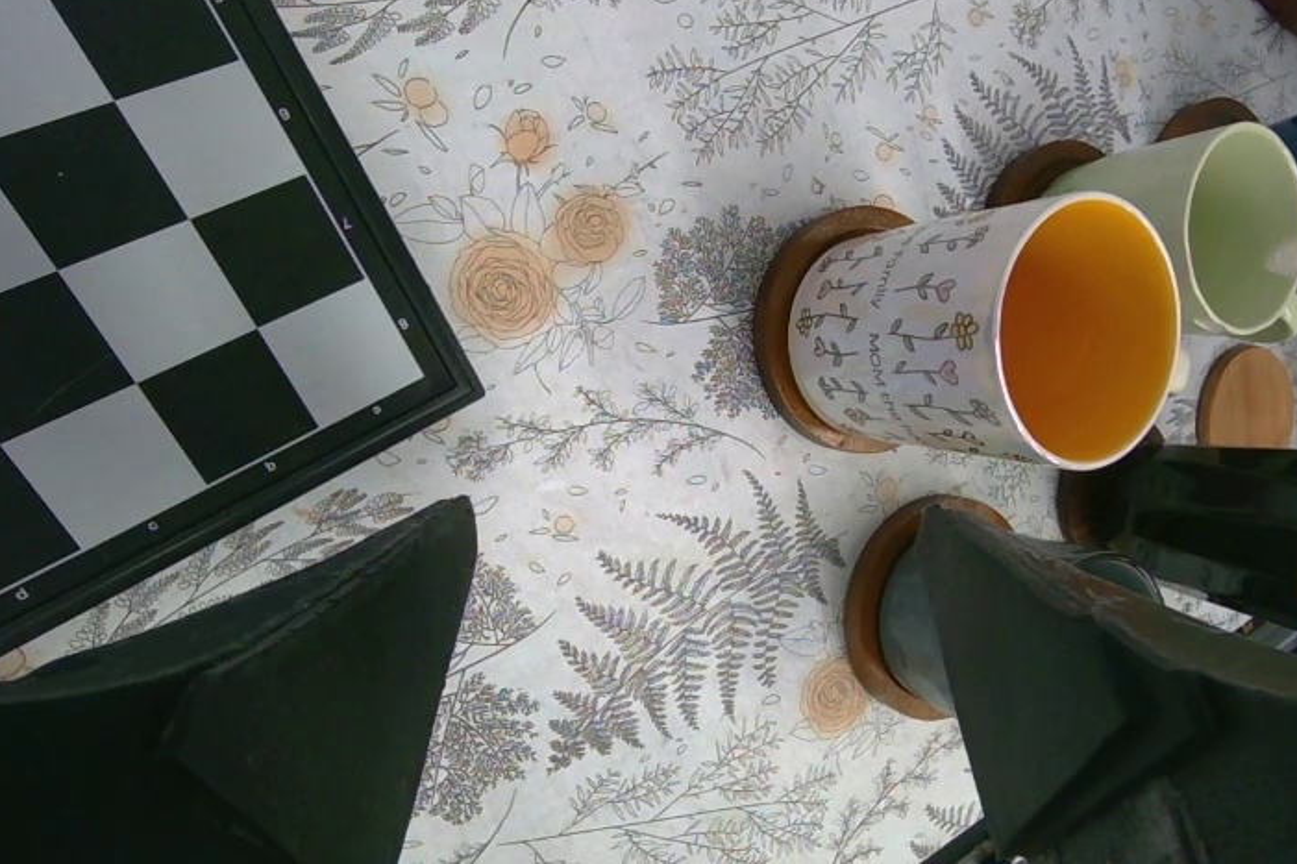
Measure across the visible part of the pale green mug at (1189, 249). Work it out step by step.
Actual span ≈ 8.1 cm
Opposite edges: (1164, 143), (1209, 332)
Span in the image = √((1209 − 1164)² + (332 − 143)²) = 194 px
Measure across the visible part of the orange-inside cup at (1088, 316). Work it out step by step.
Actual span ≈ 8.5 cm
Opposite edges: (1088, 197), (1088, 467)
Span in the image = 467 − 197 = 270 px
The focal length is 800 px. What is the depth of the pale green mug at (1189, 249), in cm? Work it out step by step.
Depth = focal length × actual span / span in the image = 800 × 8.1 / 194 = 33.4 cm
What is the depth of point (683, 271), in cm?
32.4
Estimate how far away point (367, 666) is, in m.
0.103
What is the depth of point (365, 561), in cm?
10.7
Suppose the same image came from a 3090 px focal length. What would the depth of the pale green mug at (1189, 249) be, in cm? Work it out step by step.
Depth = focal length × actual span / span in the image = 3090 × 8.1 / 194 = 129.0 cm
